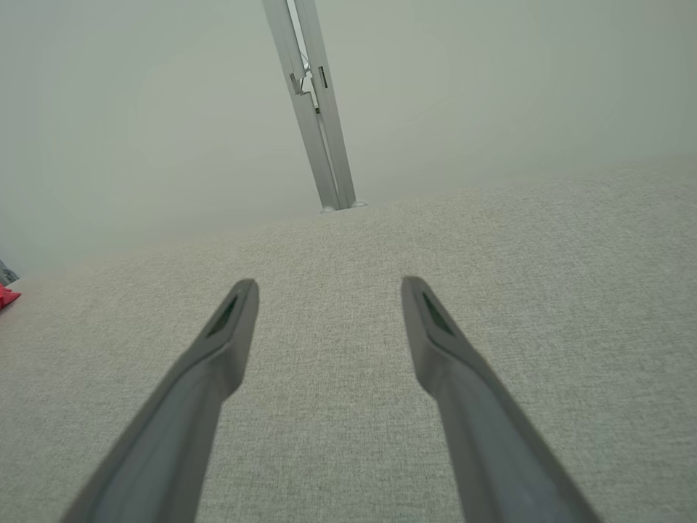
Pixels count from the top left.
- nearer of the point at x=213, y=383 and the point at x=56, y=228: The point at x=213, y=383
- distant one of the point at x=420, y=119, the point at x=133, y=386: The point at x=420, y=119
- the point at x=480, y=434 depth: 6.7 cm
